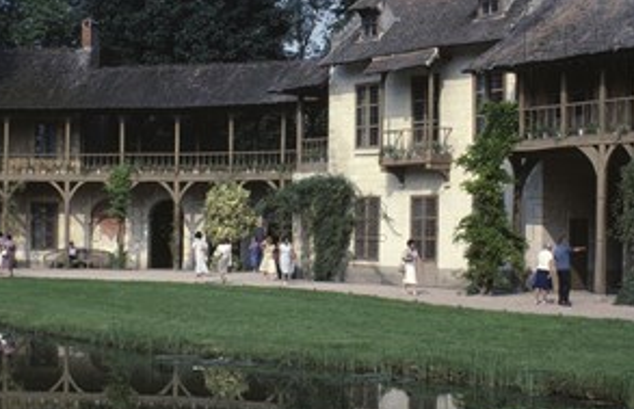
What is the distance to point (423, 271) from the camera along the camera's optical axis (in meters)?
30.4

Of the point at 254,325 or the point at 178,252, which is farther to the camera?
the point at 178,252

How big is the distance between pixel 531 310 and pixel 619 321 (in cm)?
262

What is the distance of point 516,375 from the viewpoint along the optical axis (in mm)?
14365

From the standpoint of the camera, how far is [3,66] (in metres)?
43.2

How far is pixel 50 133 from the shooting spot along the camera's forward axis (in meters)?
42.8

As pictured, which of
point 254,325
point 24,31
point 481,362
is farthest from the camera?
point 24,31

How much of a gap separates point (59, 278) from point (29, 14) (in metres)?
27.5

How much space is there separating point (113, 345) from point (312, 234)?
14909mm

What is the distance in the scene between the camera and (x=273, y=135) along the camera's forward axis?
47018mm

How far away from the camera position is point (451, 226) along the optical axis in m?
29.8

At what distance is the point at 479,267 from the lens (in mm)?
25883

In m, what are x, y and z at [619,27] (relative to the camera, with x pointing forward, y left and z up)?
(24.48, -6.52, 3.81)

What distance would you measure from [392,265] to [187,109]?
11984 millimetres

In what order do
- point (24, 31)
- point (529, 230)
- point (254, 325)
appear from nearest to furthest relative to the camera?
point (254, 325)
point (529, 230)
point (24, 31)

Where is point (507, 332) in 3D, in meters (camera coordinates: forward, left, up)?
(17.55, -2.99, -2.00)

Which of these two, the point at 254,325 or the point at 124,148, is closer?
the point at 254,325

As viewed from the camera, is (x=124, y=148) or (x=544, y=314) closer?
(x=544, y=314)

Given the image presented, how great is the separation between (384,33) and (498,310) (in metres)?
14.3

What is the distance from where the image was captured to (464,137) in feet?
96.5

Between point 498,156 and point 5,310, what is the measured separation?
11616mm

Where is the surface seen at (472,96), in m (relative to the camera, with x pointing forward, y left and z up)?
(29.33, -4.04, 2.79)

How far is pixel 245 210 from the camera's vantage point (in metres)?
35.7
